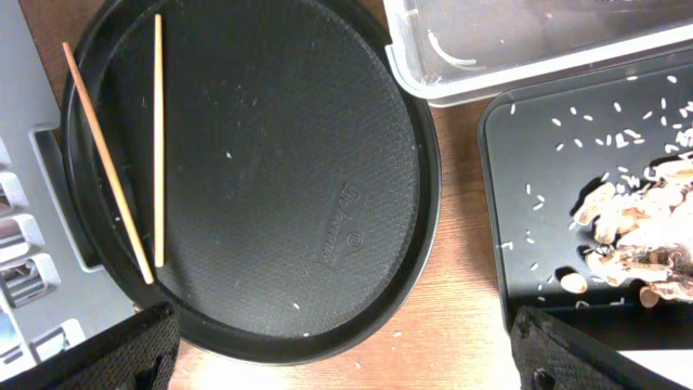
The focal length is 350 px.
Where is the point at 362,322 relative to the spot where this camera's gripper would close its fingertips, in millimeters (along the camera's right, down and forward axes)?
(17, 79, 217)

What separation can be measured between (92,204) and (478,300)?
0.388 meters

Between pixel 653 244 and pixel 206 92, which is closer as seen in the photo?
pixel 653 244

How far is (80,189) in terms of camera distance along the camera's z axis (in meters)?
0.356

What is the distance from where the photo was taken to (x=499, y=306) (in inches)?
11.43

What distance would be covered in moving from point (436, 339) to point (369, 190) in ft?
0.488

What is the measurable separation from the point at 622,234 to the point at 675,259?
0.032 meters

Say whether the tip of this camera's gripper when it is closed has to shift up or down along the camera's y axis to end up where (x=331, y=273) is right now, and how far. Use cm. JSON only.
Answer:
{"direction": "down", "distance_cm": 3.7}

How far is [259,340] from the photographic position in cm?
35.8

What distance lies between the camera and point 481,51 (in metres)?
0.247

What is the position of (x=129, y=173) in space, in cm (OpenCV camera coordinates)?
(-21.7, -2.0, 35.3)

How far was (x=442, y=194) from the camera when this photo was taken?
0.260 meters

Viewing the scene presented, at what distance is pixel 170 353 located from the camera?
92 mm

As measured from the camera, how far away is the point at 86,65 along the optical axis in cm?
32.0

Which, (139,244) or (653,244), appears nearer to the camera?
(653,244)

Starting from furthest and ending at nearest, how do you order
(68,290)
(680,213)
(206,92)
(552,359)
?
(68,290), (206,92), (680,213), (552,359)

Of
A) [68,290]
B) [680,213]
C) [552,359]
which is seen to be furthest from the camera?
[68,290]

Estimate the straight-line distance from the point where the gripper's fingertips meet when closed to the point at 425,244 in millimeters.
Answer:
191

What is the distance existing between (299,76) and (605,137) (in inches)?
8.99

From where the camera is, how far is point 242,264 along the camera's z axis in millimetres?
345

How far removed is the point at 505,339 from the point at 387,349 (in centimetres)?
10.4

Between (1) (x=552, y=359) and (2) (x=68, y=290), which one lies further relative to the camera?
(2) (x=68, y=290)

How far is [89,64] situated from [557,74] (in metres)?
0.391

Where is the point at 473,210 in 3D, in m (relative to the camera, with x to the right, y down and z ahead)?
(0.103, 0.013, 0.278)

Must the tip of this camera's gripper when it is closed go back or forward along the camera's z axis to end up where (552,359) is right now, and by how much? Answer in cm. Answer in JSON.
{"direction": "back", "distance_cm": 1.8}

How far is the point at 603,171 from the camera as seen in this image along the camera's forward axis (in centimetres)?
24.6

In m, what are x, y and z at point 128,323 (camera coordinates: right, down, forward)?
(-0.048, 0.029, 0.078)
